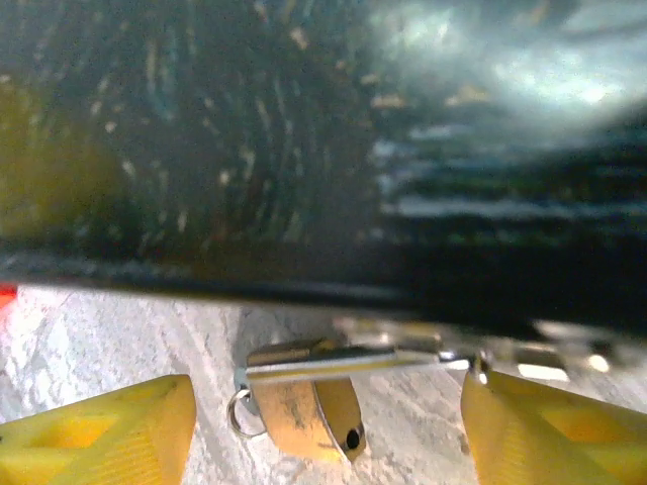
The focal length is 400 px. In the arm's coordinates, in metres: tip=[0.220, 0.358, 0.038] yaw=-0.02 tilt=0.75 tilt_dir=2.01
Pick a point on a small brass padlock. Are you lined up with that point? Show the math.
Small brass padlock: at (296, 417)
Spot straight below the gripper: (329, 392)
Error right in the image ≈ -0.010 m
Error up in the image ≈ -0.006 m
Image right, in the arm's axes = (cos(yaw), sin(yaw)) = (cos(-0.02), sin(-0.02)) = (1.000, -0.020)
Image up, in the arm's axes = (-sin(yaw), cos(yaw)) = (0.020, 1.000)
Move = error right * image right + error up * image up = -0.010 * (1.000, -0.020) + (-0.006) * (0.020, 1.000) = (-0.010, -0.006) m
Target = tip + move = (0.220, 0.358) + (-0.010, -0.006) = (0.210, 0.352) m
Length of the move = sqrt((-0.010)^2 + (-0.006)^2) = 0.012 m
Lined up (within 0.02 m)? 0.012 < 0.02, so yes
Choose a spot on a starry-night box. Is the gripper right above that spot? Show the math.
Starry-night box: at (254, 140)
Spot straight below the gripper: (329, 392)
Error right in the image ≈ 0.021 m, ignoring height (the point only appears left of the landing spot because of the viewpoint)
Error up in the image ≈ 0.030 m
Image right, in the arm's axes = (cos(yaw), sin(yaw)) = (cos(-0.02), sin(-0.02)) = (1.000, -0.020)
Image up, in the arm's axes = (-sin(yaw), cos(yaw)) = (0.020, 1.000)
Move = error right * image right + error up * image up = 0.021 * (1.000, -0.020) + 0.030 * (0.020, 1.000) = (0.022, 0.030) m
Target = tip + move = (0.220, 0.358) + (0.022, 0.030) = (0.242, 0.388) m
Length of the move = sqrt(0.022^2 + 0.030^2) = 0.037 m
Lined up (within 0.02 m)? 0.037 >= 0.02, so no
